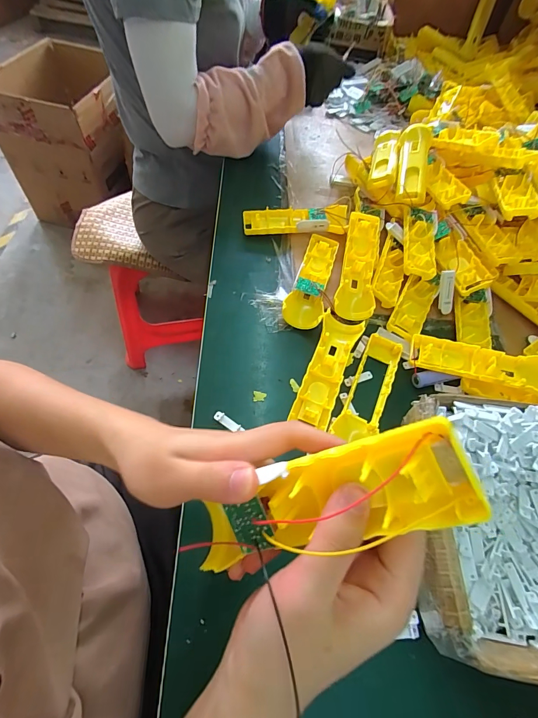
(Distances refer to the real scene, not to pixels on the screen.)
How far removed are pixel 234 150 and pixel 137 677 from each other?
0.724 metres

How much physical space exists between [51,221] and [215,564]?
1.767 meters

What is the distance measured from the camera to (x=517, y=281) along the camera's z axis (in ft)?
1.663

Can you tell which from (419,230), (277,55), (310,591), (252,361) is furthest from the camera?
(277,55)

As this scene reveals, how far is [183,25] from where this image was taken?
468 mm

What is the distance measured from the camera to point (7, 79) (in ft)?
4.126

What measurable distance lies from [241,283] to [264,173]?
0.275 metres

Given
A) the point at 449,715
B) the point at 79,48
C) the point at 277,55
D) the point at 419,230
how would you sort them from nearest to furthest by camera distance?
the point at 449,715, the point at 419,230, the point at 277,55, the point at 79,48

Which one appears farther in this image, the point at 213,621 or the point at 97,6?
the point at 97,6

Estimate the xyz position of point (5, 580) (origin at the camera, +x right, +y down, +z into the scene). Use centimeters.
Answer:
(-17.3, 14.5, 22.8)

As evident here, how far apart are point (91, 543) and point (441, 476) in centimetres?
34.1

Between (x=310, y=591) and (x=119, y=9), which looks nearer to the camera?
(x=310, y=591)

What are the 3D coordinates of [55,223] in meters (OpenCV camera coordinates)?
(-0.934, -0.594, 1.524)

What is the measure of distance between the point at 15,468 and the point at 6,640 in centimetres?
11.3

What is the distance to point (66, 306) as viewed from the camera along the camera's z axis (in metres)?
1.334

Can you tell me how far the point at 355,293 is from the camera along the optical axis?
0.470 metres

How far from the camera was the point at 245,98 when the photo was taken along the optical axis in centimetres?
56.1

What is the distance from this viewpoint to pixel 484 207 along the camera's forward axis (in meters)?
0.525

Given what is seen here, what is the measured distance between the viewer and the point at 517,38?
94.4 centimetres

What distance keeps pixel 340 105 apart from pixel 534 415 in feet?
2.489

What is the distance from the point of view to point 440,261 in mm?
510

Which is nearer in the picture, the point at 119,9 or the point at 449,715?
the point at 449,715

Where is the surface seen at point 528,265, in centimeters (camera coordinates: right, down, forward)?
(36.2, -13.0, 48.6)
